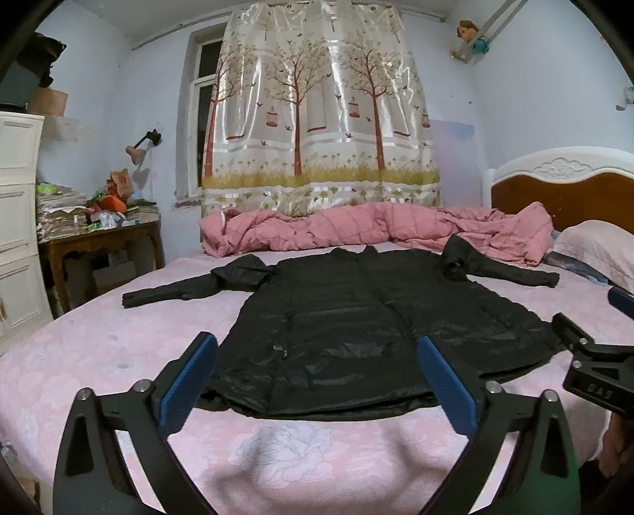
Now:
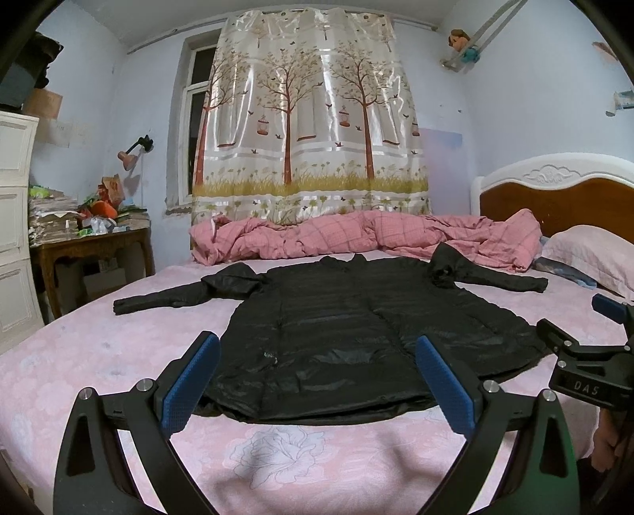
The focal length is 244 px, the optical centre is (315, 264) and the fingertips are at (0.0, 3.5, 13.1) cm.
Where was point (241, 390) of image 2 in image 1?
[250, 384]
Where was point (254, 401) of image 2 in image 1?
[262, 395]
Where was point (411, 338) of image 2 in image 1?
[423, 331]
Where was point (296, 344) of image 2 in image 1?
[306, 337]
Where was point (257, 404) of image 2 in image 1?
[265, 398]
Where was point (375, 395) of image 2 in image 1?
[386, 390]
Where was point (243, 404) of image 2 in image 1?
[251, 399]
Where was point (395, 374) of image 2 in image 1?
[407, 368]
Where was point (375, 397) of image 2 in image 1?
[386, 392]
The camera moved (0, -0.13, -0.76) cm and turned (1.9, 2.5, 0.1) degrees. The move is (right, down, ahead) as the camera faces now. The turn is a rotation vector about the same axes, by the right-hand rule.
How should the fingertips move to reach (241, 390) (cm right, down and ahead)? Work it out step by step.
Same point in image 1: (250, 384)
Lens distortion: too large to triangulate
Estimated depth ≈ 23.6 cm
Right of the camera ≈ -8.2 cm
Down from the camera ≈ 13.9 cm
Offset = (right, down, depth) − fingertips = (-8.2, 13.9, 23.6) − (0.0, 3.5, 13.1) = (-8.2, 10.4, 10.5) cm
If I closed now, would that point be between the fingertips? no
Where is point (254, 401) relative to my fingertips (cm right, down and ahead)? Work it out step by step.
Same point in image 1: (262, 395)
Lens distortion: too large to triangulate
Estimated depth ≈ 22.2 cm
Right of the camera ≈ -6.4 cm
Down from the camera ≈ 14.3 cm
Offset = (right, down, depth) − fingertips = (-6.4, 14.3, 22.2) − (0.0, 3.5, 13.1) = (-6.4, 10.8, 9.1) cm
If I closed now, would that point be between the fingertips? no
